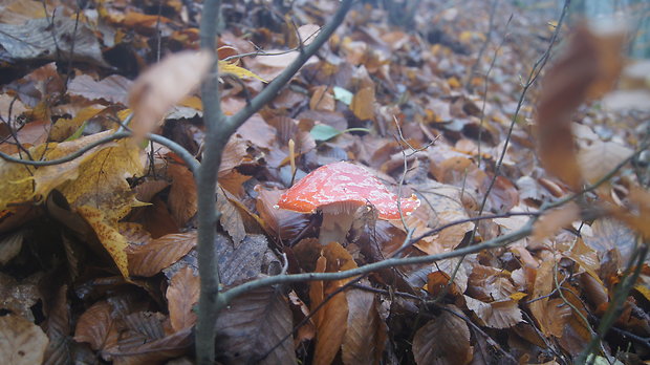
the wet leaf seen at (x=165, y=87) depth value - 7 inches
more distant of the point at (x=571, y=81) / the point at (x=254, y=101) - The point at (x=254, y=101)
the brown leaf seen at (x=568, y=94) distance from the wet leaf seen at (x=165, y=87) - 7 inches
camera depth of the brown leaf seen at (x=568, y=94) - 8 inches
